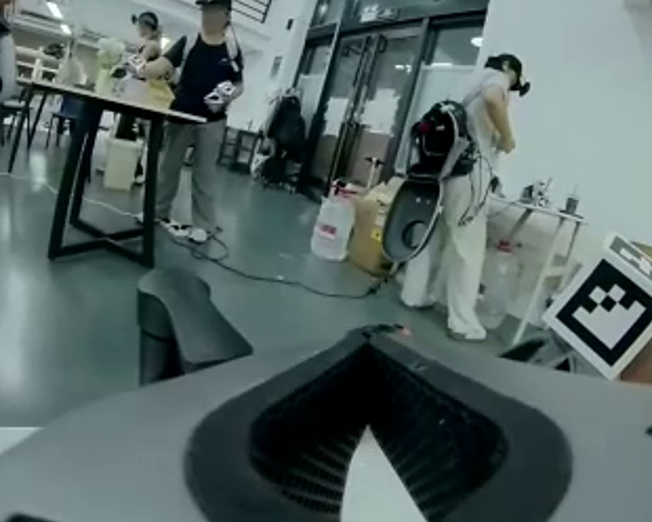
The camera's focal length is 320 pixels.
the spot at pixel (470, 280) z-depth: 1.57 m.
closer to viewer the spot at pixel (449, 262) vs the spot at pixel (524, 76): The spot at pixel (449, 262).
nearest to cam (the spot at pixel (533, 270)|the spot at pixel (249, 215)): The spot at pixel (533, 270).
spatial distance the spot at pixel (449, 262) to the spot at pixel (158, 135): 1.59 m.
